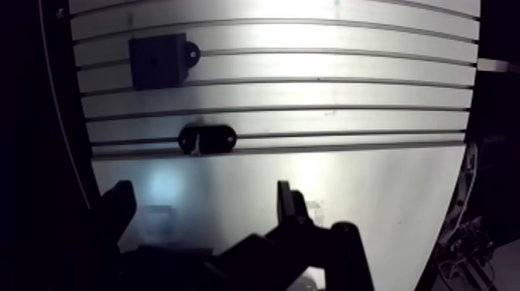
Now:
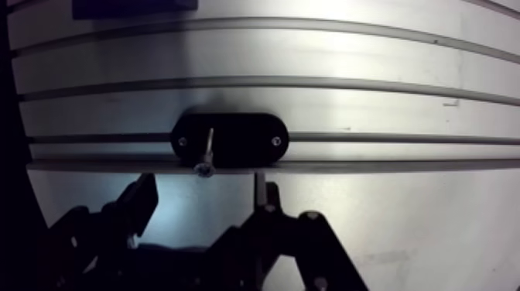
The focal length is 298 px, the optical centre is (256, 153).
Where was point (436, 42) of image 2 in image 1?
[319, 79]
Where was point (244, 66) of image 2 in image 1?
[213, 103]
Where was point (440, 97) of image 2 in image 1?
[323, 110]
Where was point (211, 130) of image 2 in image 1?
[198, 135]
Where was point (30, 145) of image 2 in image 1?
[92, 147]
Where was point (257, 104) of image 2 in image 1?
[220, 120]
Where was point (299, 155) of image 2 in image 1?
[243, 145]
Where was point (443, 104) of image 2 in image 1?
[325, 113]
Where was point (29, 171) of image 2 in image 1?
[92, 162]
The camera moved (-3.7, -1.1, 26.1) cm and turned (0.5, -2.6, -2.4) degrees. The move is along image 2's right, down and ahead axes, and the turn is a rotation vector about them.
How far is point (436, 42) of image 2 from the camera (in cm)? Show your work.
Same point in image 1: (319, 79)
Lens distortion: too large to triangulate
Depth by eye ≈ 22.8 cm
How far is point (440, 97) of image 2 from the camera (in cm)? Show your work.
Same point in image 1: (323, 110)
Lens distortion: too large to triangulate
Depth by eye ≈ 24.7 cm
